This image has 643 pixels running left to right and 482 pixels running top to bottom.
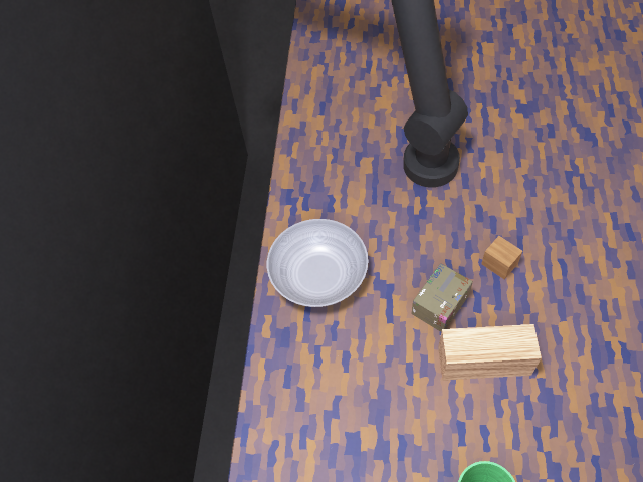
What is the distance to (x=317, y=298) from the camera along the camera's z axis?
1142 mm

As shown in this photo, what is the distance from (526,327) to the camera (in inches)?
40.15

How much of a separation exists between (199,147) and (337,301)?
85.5cm

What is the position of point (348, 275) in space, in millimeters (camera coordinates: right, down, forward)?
(47, 61, 1162)

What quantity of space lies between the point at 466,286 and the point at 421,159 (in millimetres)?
276

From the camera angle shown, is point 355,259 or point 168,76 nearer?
point 355,259

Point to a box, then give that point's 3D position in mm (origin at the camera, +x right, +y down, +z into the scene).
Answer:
[441, 297], at (197, 93, 1079)

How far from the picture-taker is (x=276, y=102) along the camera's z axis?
99.80 inches

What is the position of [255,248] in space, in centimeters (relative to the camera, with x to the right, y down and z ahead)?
(-21.9, 2.5, 219.9)

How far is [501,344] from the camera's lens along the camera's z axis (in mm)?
1008

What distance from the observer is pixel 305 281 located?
1166mm

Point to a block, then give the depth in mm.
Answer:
[501,257], 1119 mm

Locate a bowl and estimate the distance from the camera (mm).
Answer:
[317,262], 1185 mm

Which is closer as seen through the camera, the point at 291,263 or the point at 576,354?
the point at 576,354

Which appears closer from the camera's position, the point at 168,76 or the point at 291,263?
the point at 291,263

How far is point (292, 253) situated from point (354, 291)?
15.0 cm

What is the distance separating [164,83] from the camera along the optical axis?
4.901 ft

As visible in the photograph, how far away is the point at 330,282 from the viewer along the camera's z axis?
1.16m

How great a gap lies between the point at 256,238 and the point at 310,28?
875 millimetres

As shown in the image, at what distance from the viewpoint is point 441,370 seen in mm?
1064
